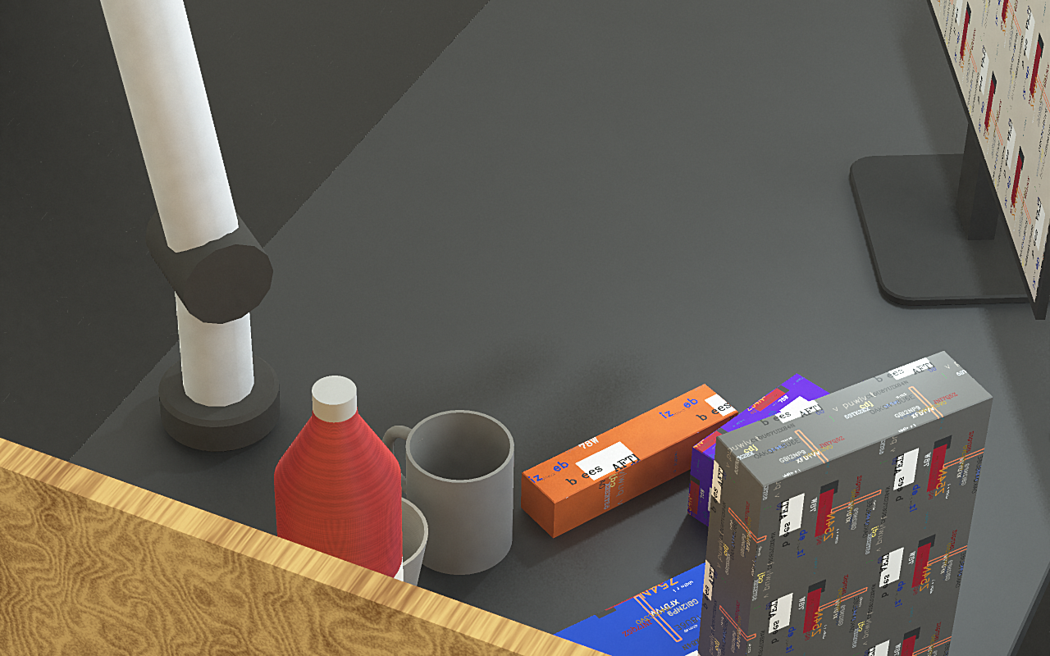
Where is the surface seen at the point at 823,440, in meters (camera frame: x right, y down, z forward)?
(0.201, 0.076, 1.743)

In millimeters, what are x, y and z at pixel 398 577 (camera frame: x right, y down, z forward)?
(-90, 177, 1834)

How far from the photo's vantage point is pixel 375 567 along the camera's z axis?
70.84 inches

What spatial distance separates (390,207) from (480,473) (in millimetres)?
415

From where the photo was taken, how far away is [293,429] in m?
2.177

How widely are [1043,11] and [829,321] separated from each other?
1.232ft

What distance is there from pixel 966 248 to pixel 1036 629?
33.44 inches

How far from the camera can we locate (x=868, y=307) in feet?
7.596

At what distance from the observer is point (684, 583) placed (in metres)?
2.000

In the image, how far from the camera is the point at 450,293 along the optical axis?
232.0cm

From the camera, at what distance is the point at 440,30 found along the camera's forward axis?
405.1 centimetres

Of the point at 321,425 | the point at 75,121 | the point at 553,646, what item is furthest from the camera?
the point at 75,121

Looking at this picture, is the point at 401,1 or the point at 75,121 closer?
the point at 75,121

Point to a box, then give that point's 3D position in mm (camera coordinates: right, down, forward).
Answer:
(621, 462), at (78, 108, 2093)

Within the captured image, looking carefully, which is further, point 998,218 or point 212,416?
point 998,218

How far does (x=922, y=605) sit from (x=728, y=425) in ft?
0.852

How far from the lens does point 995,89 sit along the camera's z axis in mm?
2216

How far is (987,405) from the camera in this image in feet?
5.853
